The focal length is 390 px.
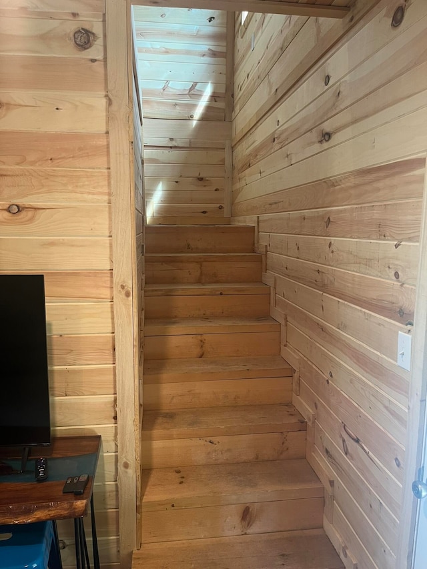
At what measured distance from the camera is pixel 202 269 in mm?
2965

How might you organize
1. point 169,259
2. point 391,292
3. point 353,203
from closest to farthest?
1. point 391,292
2. point 353,203
3. point 169,259

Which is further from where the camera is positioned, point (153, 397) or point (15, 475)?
point (153, 397)

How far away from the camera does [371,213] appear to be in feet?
4.53

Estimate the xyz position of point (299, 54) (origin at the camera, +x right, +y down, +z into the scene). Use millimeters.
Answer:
(467, -1255, 2119)

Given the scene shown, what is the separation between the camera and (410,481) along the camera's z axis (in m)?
1.13

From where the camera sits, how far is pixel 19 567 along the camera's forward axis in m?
1.13

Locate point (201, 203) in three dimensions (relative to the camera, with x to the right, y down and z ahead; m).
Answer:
(-0.14, -0.90, 4.30)

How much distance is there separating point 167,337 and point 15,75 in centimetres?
153

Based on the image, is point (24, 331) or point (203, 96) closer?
point (24, 331)

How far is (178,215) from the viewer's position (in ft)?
13.9

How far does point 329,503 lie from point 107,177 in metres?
1.67

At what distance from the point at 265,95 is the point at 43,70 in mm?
1872

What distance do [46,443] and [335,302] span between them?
4.09 feet

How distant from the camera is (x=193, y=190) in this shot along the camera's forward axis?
168 inches

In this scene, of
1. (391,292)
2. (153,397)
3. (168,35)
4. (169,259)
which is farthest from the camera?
(168,35)

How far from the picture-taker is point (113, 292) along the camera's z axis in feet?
4.87

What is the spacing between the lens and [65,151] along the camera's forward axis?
140cm

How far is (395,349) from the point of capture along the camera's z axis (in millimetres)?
1234

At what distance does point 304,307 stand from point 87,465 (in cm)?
127

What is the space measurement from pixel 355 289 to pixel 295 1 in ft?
3.93

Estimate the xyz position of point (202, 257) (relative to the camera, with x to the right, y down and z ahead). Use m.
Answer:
(-0.08, -0.21, 2.99)

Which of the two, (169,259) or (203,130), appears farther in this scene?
(203,130)
